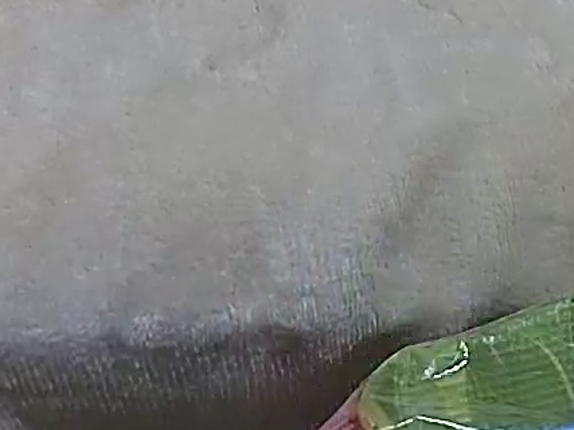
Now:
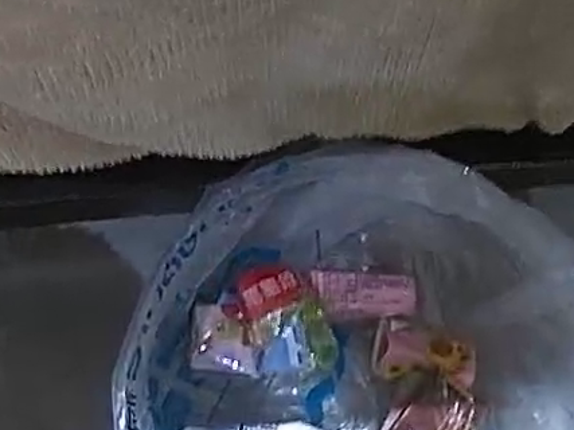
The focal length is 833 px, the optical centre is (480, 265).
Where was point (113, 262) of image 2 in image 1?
out of view
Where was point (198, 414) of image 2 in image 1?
out of view
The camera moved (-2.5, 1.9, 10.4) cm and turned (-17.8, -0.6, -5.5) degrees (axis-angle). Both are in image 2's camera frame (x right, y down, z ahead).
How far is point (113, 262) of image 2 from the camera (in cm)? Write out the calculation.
In image 1: out of view, so can't triangulate
Depth ≈ 47.9 cm
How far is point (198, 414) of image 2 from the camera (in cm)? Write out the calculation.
In image 1: out of view, so can't triangulate
Depth ≈ 47.3 cm
